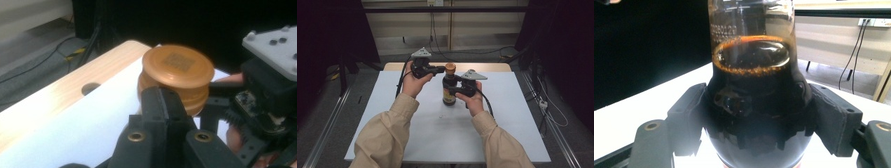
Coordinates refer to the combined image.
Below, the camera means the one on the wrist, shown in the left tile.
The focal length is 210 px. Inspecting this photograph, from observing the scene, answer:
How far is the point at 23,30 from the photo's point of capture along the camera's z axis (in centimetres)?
141.8

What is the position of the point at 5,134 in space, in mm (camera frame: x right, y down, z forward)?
(-253, 89, 344)

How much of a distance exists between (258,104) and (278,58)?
0.05 m

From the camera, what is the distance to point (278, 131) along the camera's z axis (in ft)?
0.49

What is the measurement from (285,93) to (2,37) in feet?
5.27

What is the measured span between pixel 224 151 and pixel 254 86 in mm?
113

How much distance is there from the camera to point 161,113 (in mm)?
86

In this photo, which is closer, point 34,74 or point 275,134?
point 275,134

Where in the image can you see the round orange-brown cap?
[178, 70]

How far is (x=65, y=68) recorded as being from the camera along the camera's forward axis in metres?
1.56

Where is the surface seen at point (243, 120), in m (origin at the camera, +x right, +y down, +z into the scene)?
(0.080, 0.031, 0.176)

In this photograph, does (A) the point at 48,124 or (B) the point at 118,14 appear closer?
(A) the point at 48,124

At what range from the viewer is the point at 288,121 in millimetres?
153

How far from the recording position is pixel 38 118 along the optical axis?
38.0 centimetres

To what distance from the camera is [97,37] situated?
59.34 inches

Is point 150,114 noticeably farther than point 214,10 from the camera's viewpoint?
No

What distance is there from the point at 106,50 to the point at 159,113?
1579 mm

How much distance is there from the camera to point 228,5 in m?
0.82
